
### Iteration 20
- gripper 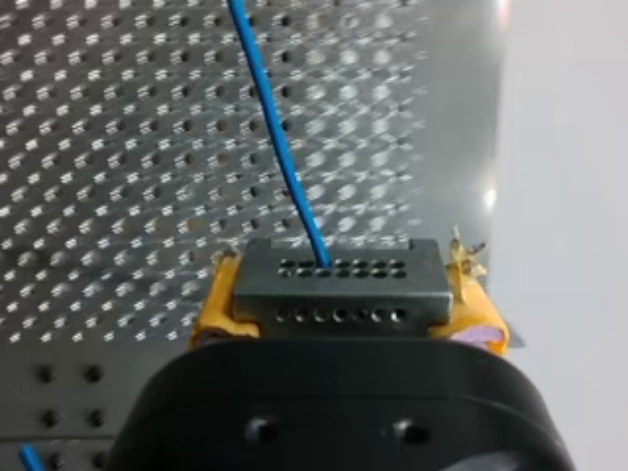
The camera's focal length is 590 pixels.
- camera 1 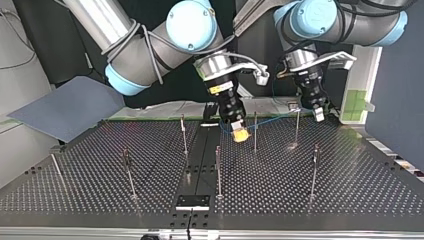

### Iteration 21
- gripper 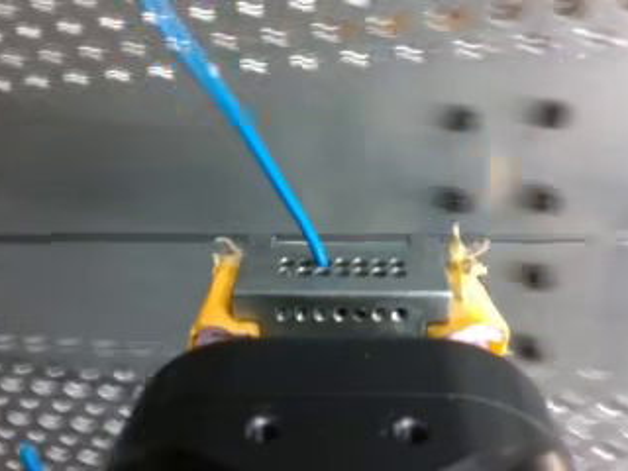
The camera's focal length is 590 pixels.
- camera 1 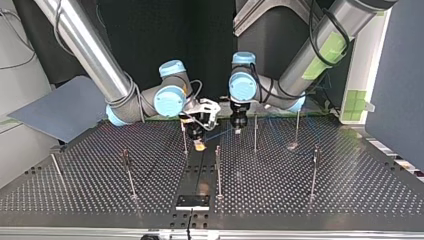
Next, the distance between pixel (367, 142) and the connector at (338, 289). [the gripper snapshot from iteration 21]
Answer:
Roughly 12.6 centimeters.
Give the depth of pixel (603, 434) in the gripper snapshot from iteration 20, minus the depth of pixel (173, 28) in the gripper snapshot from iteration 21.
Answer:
18.1 centimeters.
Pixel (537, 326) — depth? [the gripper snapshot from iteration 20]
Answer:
Roughly 40.2 centimeters.
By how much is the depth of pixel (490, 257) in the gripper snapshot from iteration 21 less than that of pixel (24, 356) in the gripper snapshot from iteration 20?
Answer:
18.1 centimeters.
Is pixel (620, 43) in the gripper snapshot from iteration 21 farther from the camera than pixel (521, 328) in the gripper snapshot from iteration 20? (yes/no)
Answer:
No.
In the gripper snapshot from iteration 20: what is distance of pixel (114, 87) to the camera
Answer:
Roughly 38.1 centimeters.
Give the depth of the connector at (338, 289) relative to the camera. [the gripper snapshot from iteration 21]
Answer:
Roughly 11.6 centimeters.
